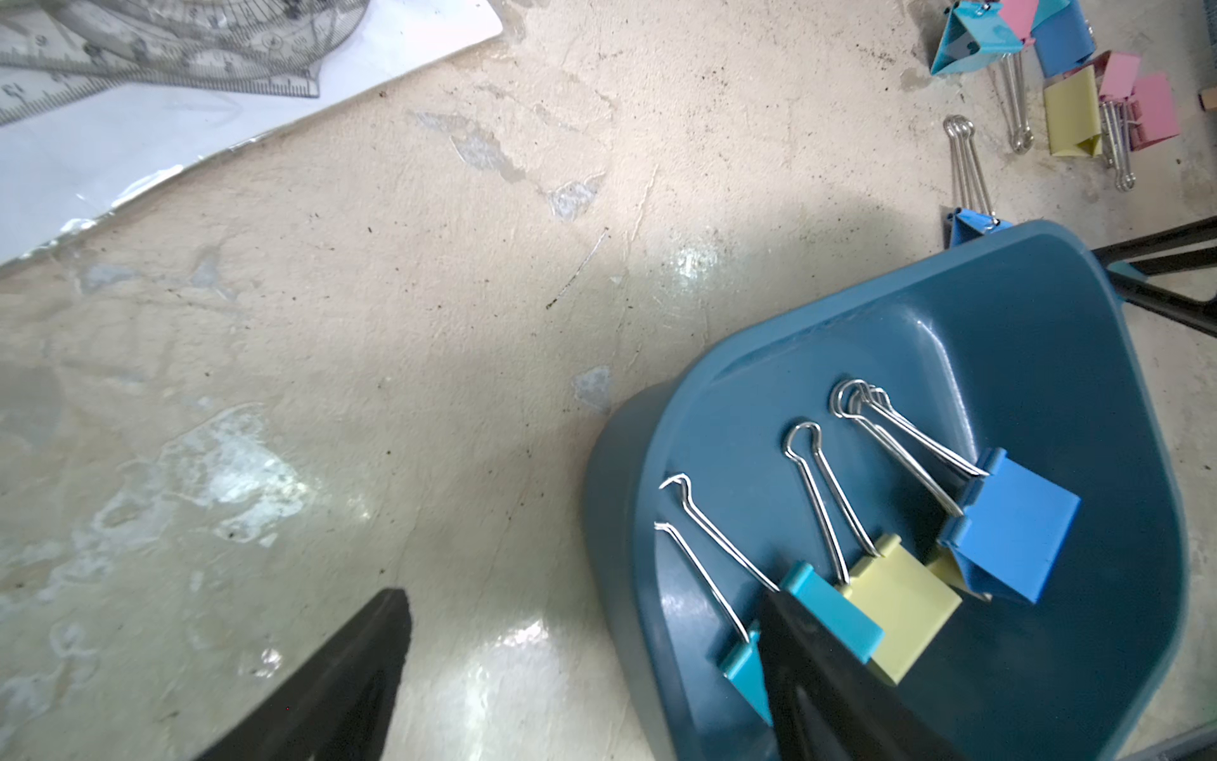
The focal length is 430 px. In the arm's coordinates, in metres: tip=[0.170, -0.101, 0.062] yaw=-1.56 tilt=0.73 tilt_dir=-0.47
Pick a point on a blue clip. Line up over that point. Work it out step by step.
Blue clip: pixel (978, 38)
Spot straight below the gripper: (539, 560)
Gap right in the picture ≈ 0.239 m
Gap up in the picture ≈ 0.241 m
Picture right, in the arm's axes = (cos(yaw), sin(yaw)) = (cos(-1.56), sin(-1.56)) = (0.011, -1.000)
Picture up, in the arm's axes = (-sin(yaw), cos(yaw)) = (1.000, 0.011)
Move = gap right × picture right + gap up × picture up = 0.239 × (0.011, -1.000) + 0.241 × (1.000, 0.011) = (0.244, -0.236) m
New position = tip + move = (0.170, -0.101) + (0.244, -0.236) = (0.414, -0.337) m
Distance to move = √(0.244² + (-0.236)²) = 0.339 m
Lined up before the move (within 0.02 m)? 0.339 ≥ 0.02, so no
